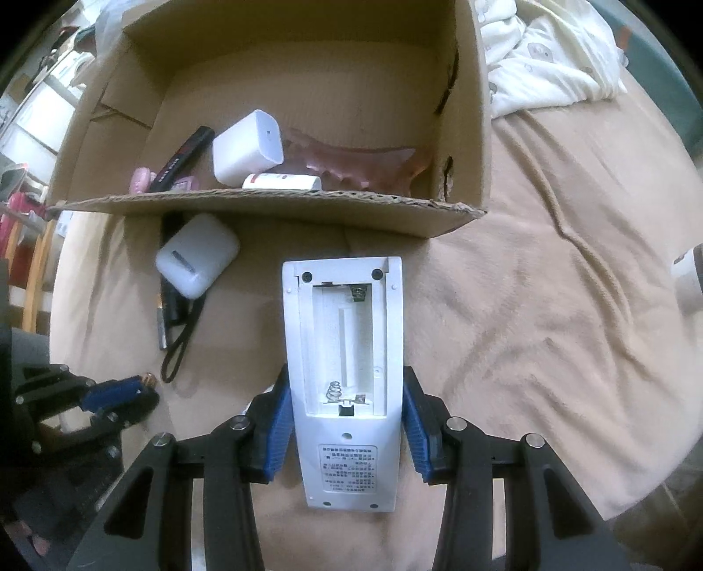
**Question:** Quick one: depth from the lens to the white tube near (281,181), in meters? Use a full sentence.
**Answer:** The distance from the camera to the white tube near (281,181) is 0.148 m.

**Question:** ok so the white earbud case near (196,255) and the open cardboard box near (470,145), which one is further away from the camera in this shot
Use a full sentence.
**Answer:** Between the white earbud case near (196,255) and the open cardboard box near (470,145), the object deeper in the scene is the white earbud case.

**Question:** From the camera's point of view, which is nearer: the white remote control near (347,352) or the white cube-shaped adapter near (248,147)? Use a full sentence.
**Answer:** Measured from the camera, the closer of the white remote control near (347,352) and the white cube-shaped adapter near (248,147) is the white remote control.

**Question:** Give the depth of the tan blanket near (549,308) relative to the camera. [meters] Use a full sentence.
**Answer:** The depth of the tan blanket near (549,308) is 0.143 m.

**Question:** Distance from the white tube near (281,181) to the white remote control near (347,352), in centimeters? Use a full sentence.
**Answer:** Measured point to point, the white remote control near (347,352) and the white tube near (281,181) are 11.1 cm apart.

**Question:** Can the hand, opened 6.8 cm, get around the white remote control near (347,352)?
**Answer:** Yep

